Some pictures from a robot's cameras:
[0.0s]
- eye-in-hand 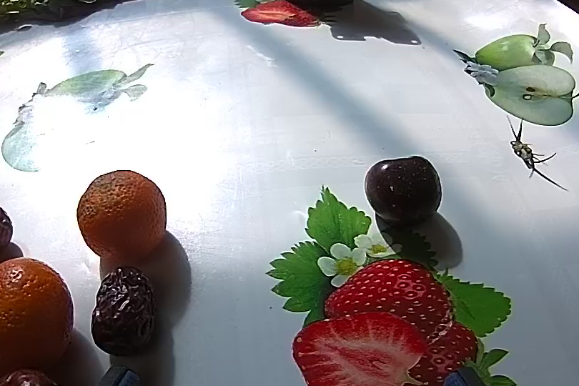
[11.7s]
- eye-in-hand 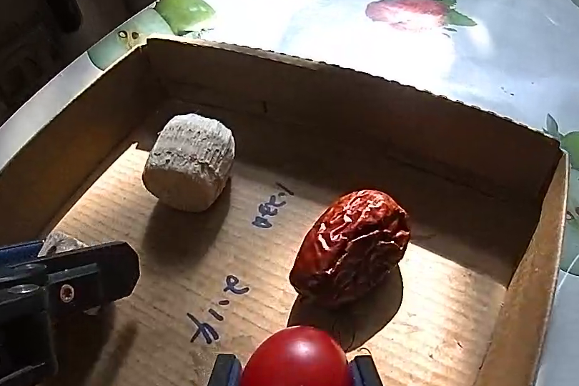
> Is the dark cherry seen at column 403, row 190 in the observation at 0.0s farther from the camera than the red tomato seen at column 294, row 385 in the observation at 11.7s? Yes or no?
Yes.
